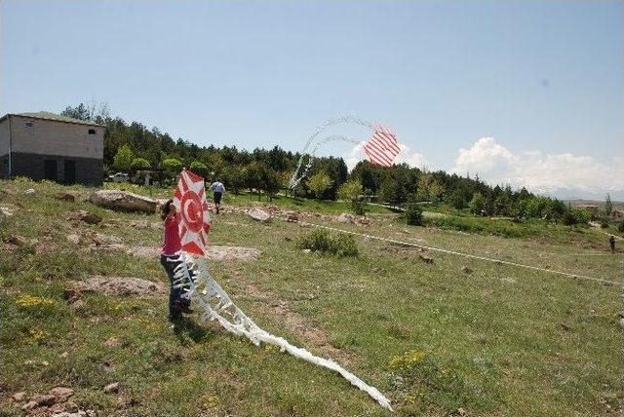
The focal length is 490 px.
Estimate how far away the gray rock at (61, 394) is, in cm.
762.5
